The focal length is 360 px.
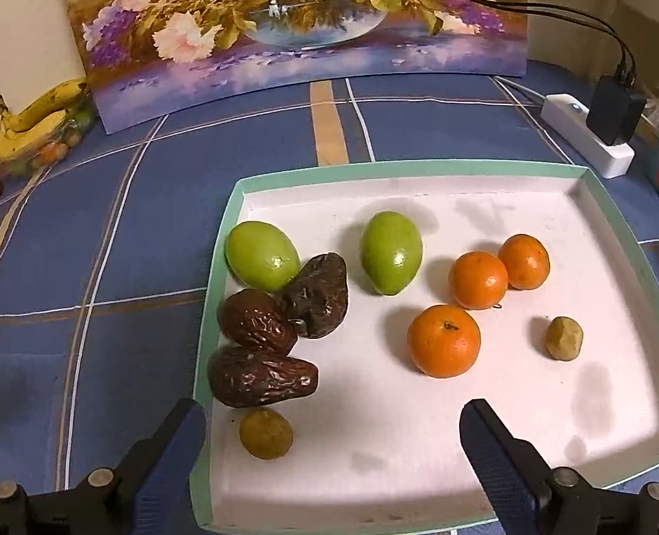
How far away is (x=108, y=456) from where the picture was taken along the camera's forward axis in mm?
170

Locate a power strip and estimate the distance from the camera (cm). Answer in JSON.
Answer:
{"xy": [592, 136], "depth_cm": 27.5}

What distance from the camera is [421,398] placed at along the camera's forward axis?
6.97 inches

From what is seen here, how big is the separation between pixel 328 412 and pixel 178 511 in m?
0.10

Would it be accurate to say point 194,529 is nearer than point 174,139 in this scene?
Yes

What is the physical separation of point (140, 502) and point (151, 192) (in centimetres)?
30.6

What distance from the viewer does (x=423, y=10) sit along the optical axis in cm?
34.7

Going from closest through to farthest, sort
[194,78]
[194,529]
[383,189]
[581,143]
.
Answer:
[194,529] < [383,189] < [581,143] < [194,78]

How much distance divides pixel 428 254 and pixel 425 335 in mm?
79

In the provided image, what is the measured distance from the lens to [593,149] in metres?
0.28

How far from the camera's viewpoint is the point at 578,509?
0.05 metres

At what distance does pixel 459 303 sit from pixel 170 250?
0.21 meters

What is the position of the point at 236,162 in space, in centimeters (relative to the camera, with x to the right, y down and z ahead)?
(-8.4, -9.7, 31.4)

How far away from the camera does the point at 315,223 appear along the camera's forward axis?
0.26m

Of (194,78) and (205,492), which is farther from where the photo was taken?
(194,78)

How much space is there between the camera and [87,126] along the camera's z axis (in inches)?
17.05

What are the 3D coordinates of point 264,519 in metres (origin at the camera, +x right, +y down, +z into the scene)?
(-0.033, 0.125, 0.147)

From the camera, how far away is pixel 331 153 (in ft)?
0.99
